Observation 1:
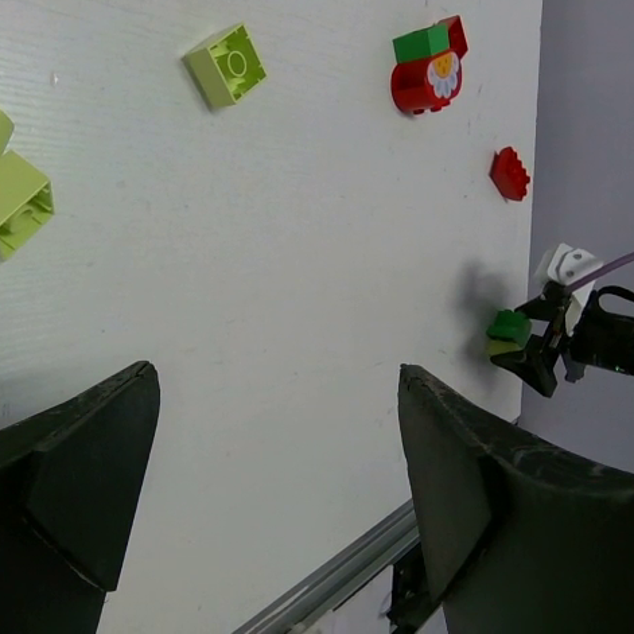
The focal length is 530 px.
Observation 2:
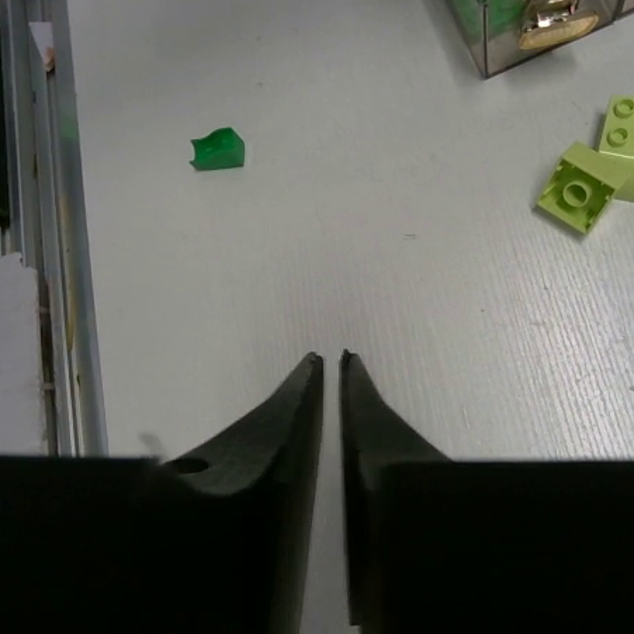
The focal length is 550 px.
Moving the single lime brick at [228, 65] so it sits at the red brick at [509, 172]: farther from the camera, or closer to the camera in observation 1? farther
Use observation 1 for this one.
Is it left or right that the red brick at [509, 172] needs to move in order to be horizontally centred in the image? left
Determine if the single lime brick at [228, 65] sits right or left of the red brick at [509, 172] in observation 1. left
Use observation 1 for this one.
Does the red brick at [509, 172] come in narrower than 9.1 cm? Yes
